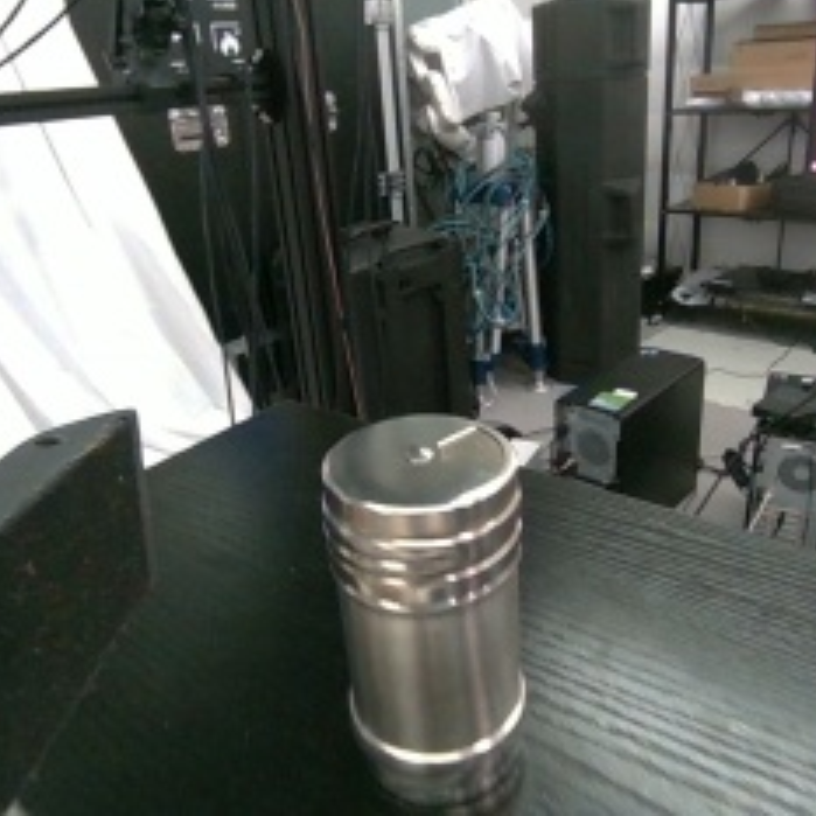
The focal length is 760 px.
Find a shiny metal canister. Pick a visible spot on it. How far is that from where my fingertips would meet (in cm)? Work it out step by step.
Where the fingertips would meet: at (494, 437), depth ≈ 11.2 cm
Shiny metal canister: at (422, 499), depth ≈ 14.4 cm
Forward = object depth - fingertip depth = 14.4 - 11.2 = 3.2 cm
Right of the fingertips ≈ -1.1 cm
Down from the fingertips ≈ 1.3 cm
Straight-line distance = sqrt(forward^2 + right^2 + down^2) = sqrt(3.2^2 + (-1.1)^2 + 1.3^2) = 3.6 cm
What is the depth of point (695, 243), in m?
3.12
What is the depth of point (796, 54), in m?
2.52
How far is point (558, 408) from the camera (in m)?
1.65
